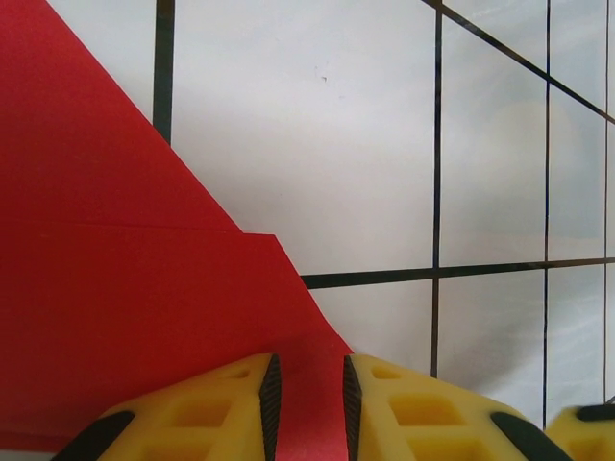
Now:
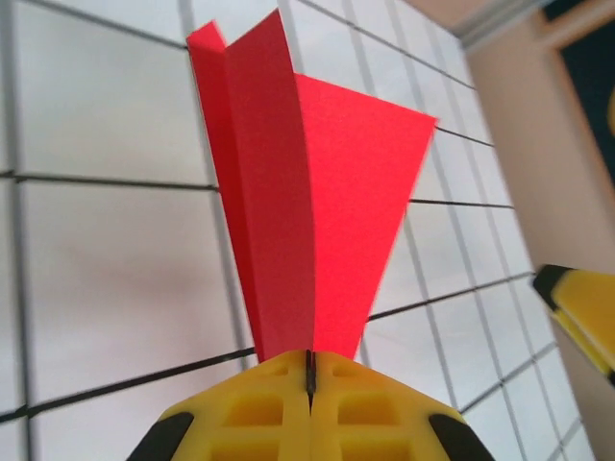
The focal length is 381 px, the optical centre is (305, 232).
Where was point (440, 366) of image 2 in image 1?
[602, 343]
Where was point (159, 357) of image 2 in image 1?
[345, 251]
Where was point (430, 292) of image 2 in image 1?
[610, 249]
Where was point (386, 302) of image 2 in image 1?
[575, 247]
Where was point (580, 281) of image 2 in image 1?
out of view
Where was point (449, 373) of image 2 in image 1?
[607, 353]
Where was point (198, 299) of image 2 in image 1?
[401, 174]
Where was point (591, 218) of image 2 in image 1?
out of view
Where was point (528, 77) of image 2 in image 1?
out of view
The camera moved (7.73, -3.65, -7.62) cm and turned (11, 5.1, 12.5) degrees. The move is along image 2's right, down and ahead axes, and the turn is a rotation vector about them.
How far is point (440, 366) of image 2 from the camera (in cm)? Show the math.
Same point in image 1: (602, 343)
Lens distortion: small
Corrected for the turn = (602, 343) rotated by (-11, -5.1, -12.5) degrees = (590, 352)
Disparity in x = 590 - 440 = 150 px
Pixels from centre = 590 - 305 = 285 px
Depth = (focal length × move right - pixels from centre × move ahead) / disparity = (381 × 7.73 - 285 × (-7.62)) / 150 = (2945.13 - (-2171.7)) / 150 = 5116.83 / 150 = 34.1 cm
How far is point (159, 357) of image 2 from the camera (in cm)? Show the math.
Same point in image 1: (345, 251)
Lens distortion: small
Corrected for the turn = (345, 251) rotated by (-11, -5.1, -12.5) degrees = (323, 319)
Disparity in x = 323 - 159 = 164 px
Pixels from centre = 323 - 305 = 18 px
Depth = (focal length × move right - pixels from centre × move ahead) / disparity = (381 × 7.73 - 18 × (-7.62)) / 164 = (2945.13 - (-137.16)) / 164 = 3082.29 / 164 = 18.8 cm
